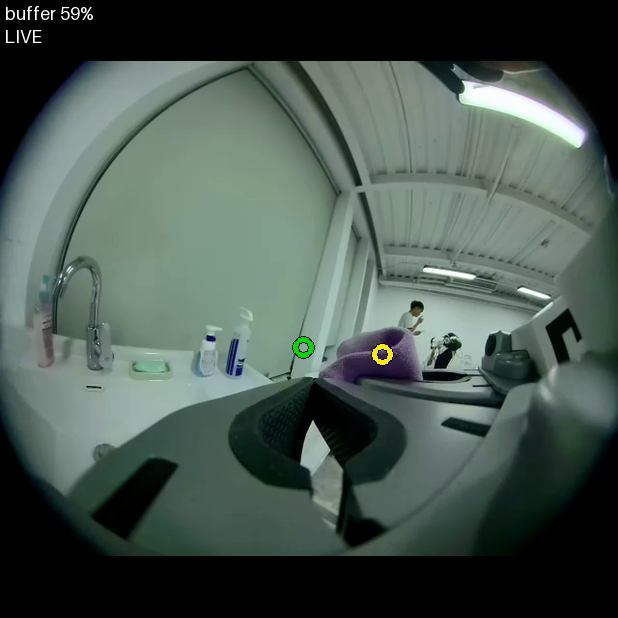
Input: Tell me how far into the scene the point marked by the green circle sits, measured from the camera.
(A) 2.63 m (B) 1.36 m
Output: (B)
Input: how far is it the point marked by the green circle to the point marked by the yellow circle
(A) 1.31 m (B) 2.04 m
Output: (A)
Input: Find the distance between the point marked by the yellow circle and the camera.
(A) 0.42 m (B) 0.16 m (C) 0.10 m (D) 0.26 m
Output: (C)
